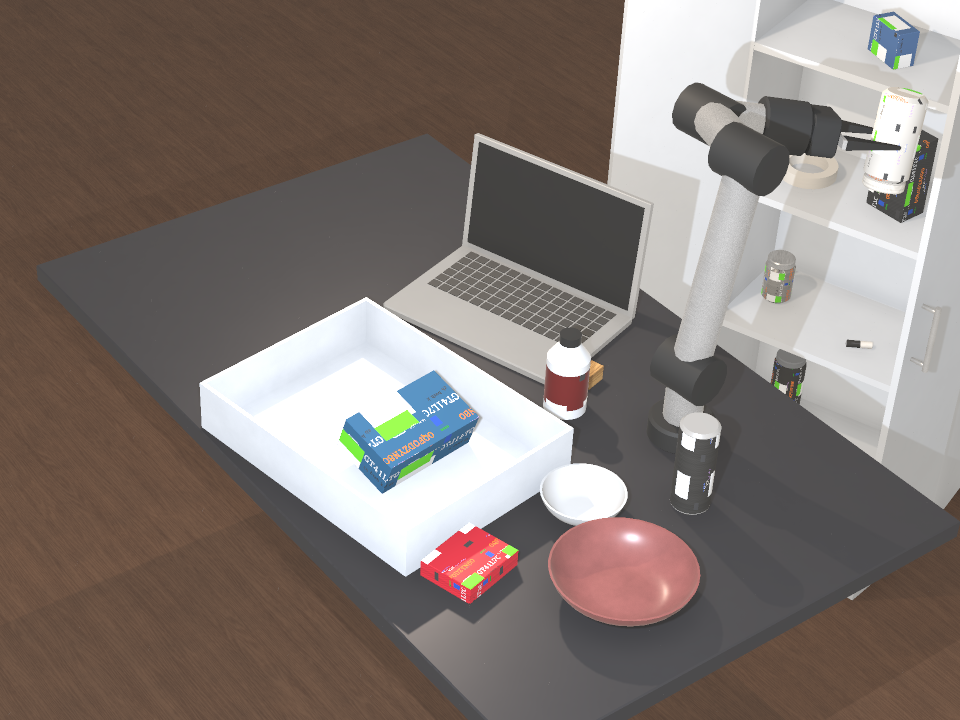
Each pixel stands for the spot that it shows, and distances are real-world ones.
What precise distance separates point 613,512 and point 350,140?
271.1 cm

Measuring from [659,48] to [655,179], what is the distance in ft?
0.91

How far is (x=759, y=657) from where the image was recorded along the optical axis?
3.65 meters

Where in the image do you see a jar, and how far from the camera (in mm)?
(899, 131), 2698 mm

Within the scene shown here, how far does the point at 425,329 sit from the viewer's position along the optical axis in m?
2.88

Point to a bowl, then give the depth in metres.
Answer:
(623,571), 2.482 metres

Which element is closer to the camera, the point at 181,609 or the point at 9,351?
the point at 181,609

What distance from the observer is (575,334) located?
105.45 inches

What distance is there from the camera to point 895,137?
8.866 ft

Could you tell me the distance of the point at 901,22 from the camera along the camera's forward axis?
3536mm

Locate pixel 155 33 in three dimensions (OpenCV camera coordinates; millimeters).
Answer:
(-899, -904, 5501)

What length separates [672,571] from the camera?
8.101 feet

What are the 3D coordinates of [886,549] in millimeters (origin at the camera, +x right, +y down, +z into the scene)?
(520, 243, 2543)

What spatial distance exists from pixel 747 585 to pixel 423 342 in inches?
22.82

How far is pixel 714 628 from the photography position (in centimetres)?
241.3

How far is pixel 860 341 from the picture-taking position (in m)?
3.89

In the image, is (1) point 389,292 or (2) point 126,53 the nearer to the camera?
(1) point 389,292

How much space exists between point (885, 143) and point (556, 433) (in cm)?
60.2

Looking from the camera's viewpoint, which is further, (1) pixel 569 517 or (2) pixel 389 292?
(2) pixel 389 292
